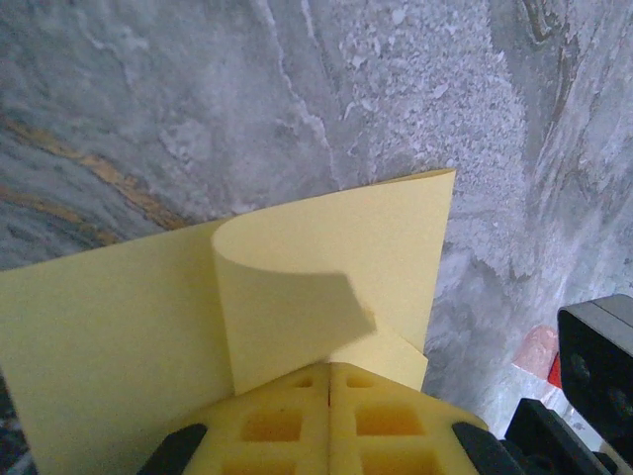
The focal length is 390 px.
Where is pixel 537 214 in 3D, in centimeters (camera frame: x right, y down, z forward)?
(9.5, -1.1, 17.0)

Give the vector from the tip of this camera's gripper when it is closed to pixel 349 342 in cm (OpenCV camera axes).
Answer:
(0.7, -0.5, 1.7)

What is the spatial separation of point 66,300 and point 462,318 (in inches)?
5.04

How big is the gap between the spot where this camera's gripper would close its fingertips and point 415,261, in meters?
0.043

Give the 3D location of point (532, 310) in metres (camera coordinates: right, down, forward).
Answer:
(0.119, 0.041, 0.217)

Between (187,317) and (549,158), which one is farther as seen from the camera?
(549,158)

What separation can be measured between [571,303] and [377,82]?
0.966 feet

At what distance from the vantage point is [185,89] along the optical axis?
51 mm

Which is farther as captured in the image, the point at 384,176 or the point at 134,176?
the point at 384,176

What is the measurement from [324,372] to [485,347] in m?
0.123

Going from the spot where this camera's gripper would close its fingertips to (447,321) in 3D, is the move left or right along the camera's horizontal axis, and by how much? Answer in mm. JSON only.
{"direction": "right", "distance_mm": 43}

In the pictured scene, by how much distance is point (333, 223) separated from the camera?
3.34 inches

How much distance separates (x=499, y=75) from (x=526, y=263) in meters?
0.105

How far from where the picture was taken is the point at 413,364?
13.0cm

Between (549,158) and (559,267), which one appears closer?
(549,158)

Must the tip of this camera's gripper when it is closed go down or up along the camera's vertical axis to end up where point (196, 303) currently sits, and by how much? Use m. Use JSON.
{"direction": "up", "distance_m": 0.022}

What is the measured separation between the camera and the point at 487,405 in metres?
0.214

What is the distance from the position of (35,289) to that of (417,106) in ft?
0.260

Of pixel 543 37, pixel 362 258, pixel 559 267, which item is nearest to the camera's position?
pixel 362 258

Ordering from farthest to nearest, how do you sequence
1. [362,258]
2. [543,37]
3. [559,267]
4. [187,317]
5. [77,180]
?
[559,267]
[543,37]
[362,258]
[187,317]
[77,180]

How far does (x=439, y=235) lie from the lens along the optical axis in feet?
0.367

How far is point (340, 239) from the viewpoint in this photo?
0.301 ft

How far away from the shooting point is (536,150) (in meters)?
0.146

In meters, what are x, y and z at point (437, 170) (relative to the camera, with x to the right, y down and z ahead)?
(0.030, -0.017, 0.101)

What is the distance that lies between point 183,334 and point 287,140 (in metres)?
0.042

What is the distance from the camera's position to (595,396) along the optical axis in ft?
0.426

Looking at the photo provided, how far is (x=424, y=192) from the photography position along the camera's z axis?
9.7 cm
